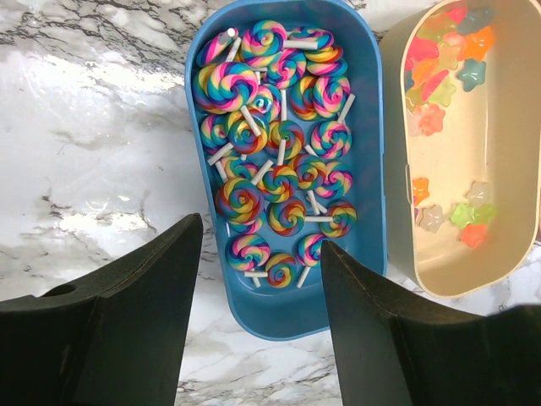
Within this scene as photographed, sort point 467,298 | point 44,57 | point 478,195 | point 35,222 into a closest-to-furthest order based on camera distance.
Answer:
point 44,57
point 35,222
point 478,195
point 467,298

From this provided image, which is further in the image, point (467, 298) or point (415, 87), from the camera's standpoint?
point (467, 298)

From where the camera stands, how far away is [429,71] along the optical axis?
8.08 inches

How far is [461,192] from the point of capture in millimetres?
256

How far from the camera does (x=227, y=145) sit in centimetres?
18.9

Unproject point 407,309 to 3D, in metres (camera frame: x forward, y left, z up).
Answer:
(0.074, -0.030, -0.023)

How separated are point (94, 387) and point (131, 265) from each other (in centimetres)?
4.1

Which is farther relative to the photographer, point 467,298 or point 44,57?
point 467,298

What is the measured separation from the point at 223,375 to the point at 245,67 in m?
0.221

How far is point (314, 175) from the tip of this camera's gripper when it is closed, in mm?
80

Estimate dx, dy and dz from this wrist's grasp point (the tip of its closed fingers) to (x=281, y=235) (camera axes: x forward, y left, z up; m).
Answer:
(0.072, -0.012, 0.000)

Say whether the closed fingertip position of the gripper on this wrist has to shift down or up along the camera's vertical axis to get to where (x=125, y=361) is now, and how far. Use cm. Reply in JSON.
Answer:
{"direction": "down", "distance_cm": 1.7}

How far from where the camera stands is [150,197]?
0.205 metres

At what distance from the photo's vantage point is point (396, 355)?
0.198 feet

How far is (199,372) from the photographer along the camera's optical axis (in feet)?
0.821

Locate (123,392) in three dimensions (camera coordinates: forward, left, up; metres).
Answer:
(0.076, 0.035, -0.043)

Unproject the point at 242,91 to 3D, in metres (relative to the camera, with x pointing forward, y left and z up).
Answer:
(0.175, 0.016, 0.061)

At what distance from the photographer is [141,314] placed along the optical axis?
0.085 m

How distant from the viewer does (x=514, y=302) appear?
31.6 centimetres

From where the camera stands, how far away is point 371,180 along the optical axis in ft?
0.665

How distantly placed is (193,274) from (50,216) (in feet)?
0.372

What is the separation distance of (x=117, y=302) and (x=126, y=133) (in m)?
0.142

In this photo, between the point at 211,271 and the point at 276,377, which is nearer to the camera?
the point at 211,271

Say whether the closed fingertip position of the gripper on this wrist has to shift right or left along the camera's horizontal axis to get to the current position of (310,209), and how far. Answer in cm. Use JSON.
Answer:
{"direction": "right", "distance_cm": 3.2}

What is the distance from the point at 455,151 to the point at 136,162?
223 mm

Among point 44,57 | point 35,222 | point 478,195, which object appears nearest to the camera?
point 44,57

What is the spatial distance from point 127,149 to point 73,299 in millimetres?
139
